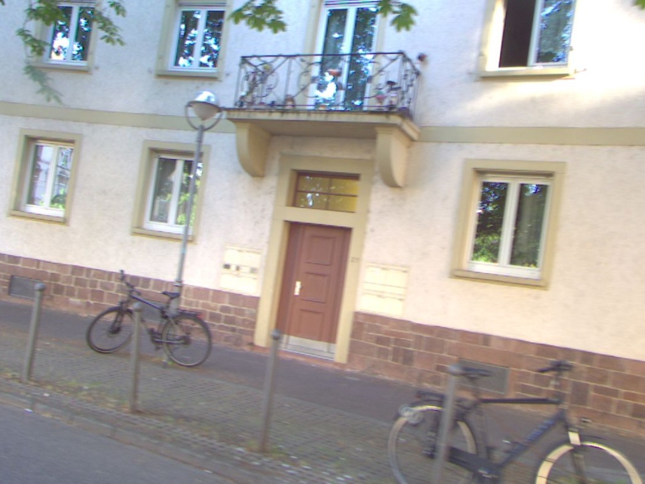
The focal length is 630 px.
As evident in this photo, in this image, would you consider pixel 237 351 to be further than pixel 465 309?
Yes

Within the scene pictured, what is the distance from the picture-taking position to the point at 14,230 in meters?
13.1

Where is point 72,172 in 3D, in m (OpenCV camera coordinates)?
(-5.08, -1.34, 12.87)

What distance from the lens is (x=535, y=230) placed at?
9.81 m

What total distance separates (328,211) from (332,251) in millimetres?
2078

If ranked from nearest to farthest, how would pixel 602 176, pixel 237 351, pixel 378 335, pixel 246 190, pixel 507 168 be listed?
pixel 602 176
pixel 507 168
pixel 378 335
pixel 237 351
pixel 246 190

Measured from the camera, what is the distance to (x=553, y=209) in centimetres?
910

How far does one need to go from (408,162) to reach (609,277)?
3.52m

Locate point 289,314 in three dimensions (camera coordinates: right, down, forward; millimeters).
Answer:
(-590, 1264, 11209)

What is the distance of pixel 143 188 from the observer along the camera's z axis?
12353 millimetres

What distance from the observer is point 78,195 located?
12.8 metres

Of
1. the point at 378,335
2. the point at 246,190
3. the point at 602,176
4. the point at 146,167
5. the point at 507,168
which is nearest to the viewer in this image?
the point at 602,176

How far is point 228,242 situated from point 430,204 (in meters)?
3.82

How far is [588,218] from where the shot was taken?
889 centimetres

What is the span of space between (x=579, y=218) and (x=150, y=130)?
8.00 metres

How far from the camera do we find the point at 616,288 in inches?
337

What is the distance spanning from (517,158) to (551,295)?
203 centimetres

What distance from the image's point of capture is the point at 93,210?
12.7 metres

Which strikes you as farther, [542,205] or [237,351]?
[237,351]

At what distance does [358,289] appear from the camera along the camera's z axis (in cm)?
1047

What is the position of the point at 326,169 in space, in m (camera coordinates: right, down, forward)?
(0.07, -1.21, 10.98)

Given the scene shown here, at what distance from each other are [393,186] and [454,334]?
98.1 inches

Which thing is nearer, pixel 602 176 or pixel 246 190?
pixel 602 176
